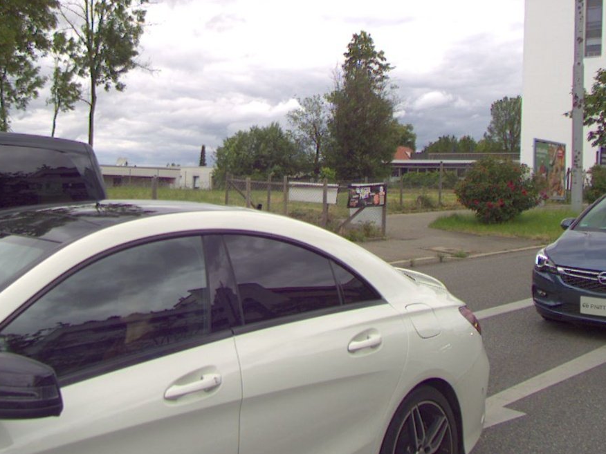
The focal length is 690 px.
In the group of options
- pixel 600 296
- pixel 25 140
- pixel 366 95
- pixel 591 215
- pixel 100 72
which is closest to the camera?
pixel 25 140

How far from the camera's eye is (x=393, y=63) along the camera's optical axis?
230 feet

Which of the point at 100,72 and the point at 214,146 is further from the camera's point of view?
the point at 214,146

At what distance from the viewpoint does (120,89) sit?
3255cm

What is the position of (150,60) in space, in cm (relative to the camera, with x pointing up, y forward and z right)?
(823, 3408, -783)

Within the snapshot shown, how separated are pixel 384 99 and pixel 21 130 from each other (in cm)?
5956

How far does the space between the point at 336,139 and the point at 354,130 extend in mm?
2238

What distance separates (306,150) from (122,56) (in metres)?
31.8

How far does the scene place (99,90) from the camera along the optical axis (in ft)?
105

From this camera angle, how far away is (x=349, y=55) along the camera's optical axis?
221 ft

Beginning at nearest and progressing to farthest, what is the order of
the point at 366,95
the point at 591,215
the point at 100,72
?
the point at 591,215
the point at 100,72
the point at 366,95

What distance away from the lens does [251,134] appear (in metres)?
56.8

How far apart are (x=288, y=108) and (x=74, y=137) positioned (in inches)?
2328

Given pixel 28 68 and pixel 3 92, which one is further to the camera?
pixel 3 92

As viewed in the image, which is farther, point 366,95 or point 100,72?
point 366,95

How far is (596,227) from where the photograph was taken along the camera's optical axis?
25.2 feet

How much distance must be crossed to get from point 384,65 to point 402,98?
28.2ft

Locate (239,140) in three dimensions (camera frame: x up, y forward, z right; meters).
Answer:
(6.98, 57.38, -5.46)

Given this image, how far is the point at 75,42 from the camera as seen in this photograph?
129 feet

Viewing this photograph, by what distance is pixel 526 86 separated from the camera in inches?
3134

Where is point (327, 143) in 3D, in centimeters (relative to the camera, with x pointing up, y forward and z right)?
(703, 6059, 196)

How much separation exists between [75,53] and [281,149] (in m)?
21.8

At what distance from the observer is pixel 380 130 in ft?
206
